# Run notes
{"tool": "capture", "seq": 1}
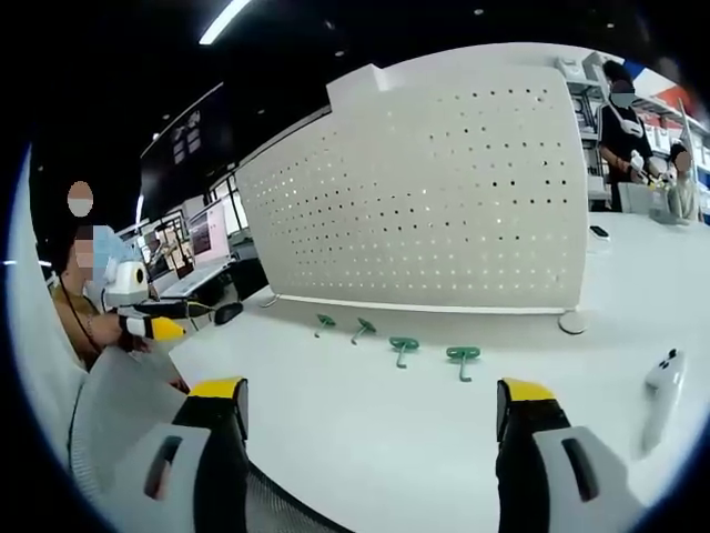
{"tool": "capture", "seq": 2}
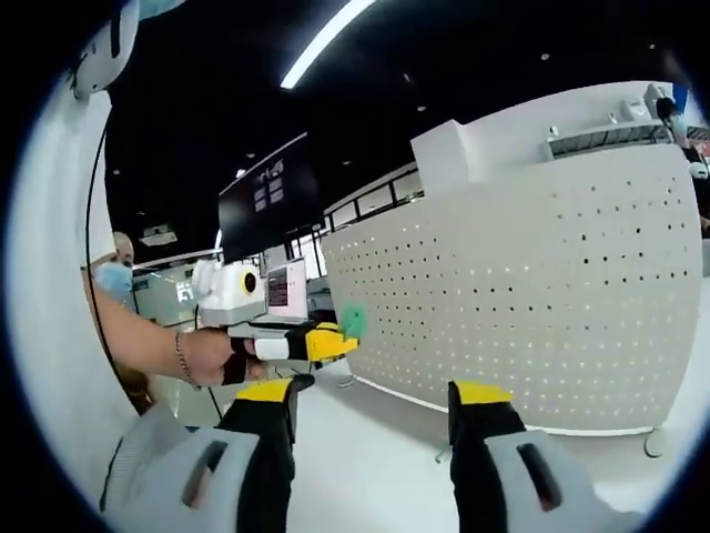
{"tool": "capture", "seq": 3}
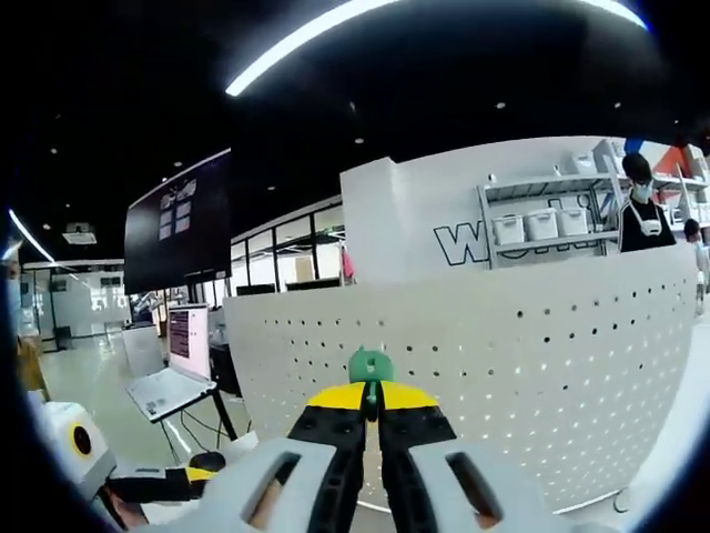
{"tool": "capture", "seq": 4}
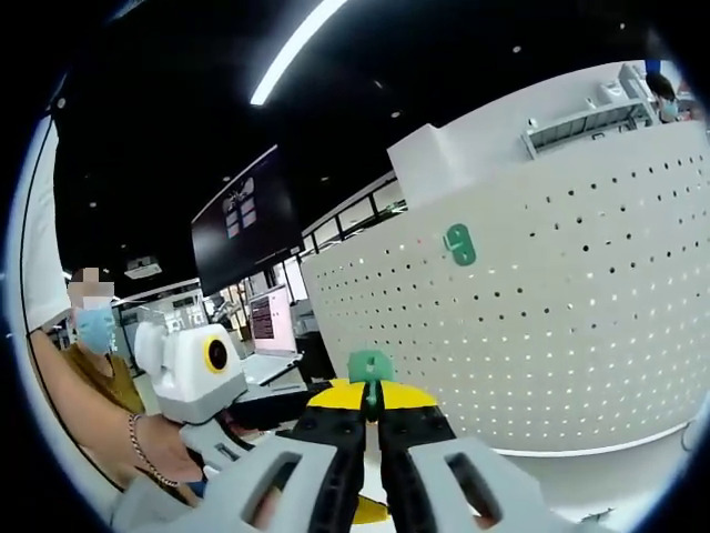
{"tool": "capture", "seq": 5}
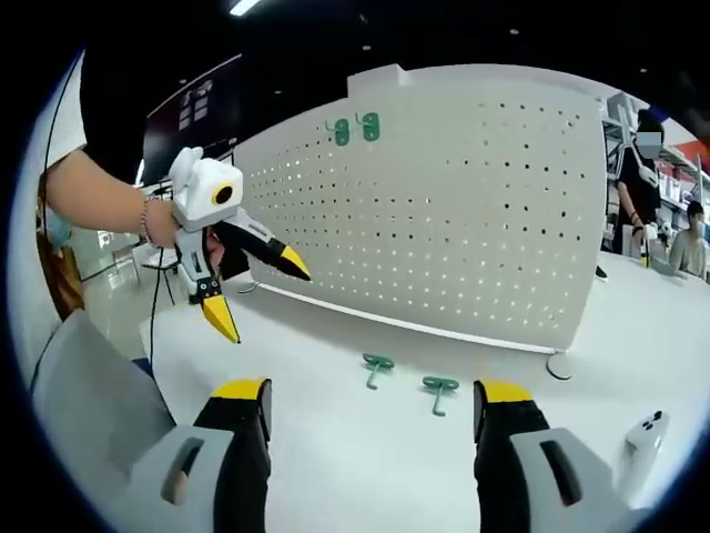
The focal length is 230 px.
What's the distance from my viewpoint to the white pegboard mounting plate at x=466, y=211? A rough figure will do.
27 cm
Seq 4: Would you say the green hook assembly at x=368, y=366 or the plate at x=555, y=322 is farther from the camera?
The plate
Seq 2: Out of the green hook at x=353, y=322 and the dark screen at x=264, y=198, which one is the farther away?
The dark screen
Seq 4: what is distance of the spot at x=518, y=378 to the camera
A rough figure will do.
21 cm
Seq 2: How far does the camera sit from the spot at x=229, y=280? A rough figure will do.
22 cm
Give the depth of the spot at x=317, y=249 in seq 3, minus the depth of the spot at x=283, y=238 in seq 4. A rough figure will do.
343 cm
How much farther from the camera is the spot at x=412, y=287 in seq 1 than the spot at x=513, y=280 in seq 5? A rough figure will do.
14 cm
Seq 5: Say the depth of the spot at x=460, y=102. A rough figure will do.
22 cm
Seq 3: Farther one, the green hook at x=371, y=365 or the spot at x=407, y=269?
The spot at x=407, y=269
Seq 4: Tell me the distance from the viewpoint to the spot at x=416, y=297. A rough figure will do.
29 cm
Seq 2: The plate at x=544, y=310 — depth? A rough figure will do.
22 cm
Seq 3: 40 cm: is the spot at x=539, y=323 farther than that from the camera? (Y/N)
N
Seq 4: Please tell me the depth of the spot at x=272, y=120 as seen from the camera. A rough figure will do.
196 cm
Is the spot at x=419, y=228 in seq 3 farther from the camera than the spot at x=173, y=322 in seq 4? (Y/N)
N
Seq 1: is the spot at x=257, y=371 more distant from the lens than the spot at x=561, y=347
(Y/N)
Y
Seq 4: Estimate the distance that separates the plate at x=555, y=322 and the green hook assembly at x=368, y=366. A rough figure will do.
19 cm
